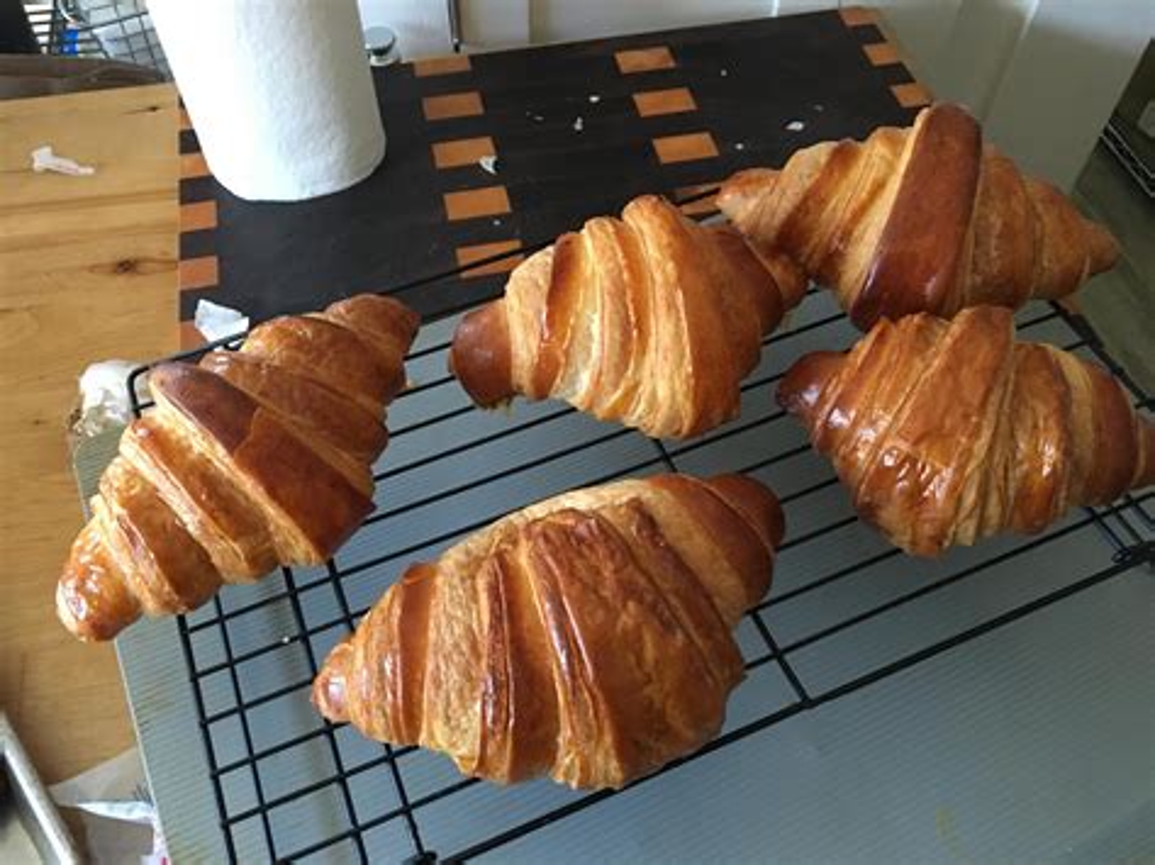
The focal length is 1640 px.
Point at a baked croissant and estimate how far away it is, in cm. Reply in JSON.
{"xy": [566, 632], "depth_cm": 46.4}
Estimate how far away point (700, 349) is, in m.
0.529
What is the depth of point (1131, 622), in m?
0.557
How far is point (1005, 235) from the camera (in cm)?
56.0
